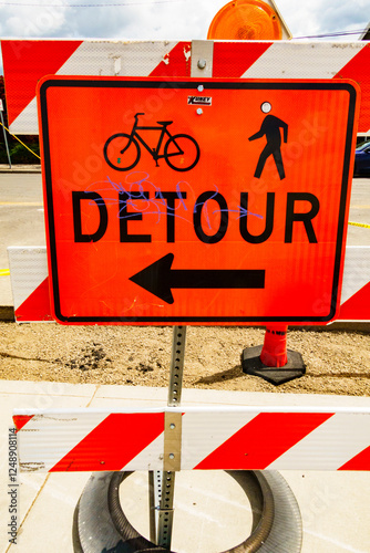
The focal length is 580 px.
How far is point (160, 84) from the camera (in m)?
1.46
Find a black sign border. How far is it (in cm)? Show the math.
Position in the image: (188, 86)
Edges: (47, 201), (348, 181)
Apparent span = sqrt((348 - 47)^2 + (201 - 181)^2) = 302 px
Real span ≈ 75.3 cm
Distance from the camera = focal length * real span / apparent span = 580 * 75.3 / 302 = 144.6 cm
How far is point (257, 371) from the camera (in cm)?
321.1
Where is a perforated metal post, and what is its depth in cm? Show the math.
Position in the image: (170, 444)
Edges: (163, 545), (181, 326)
Apparent span = sqrt((181 - 163)^2 + (545 - 326)^2) = 220 px
Real span ≈ 66.9 cm
Distance from the camera = focal length * real span / apparent span = 580 * 66.9 / 220 = 176.4 cm
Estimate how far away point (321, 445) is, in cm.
166.2
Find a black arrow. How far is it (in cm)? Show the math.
Position in the image: (194, 278)
Edges: (130, 278), (264, 279)
Apparent span = sqrt((264 - 130)^2 + (279 - 278)^2) = 134 px
Real span ≈ 36.4 cm
Distance from the camera = focal length * real span / apparent span = 580 * 36.4 / 134 = 157.6 cm
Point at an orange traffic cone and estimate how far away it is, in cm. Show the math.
Position in the image: (274, 357)
Edges: (244, 350), (305, 367)
Apparent span = sqrt((305 - 244)^2 + (367 - 350)^2) = 63 px
Real span ≈ 35.1 cm
Distance from the camera = focal length * real span / apparent span = 580 * 35.1 / 63 = 323.1 cm
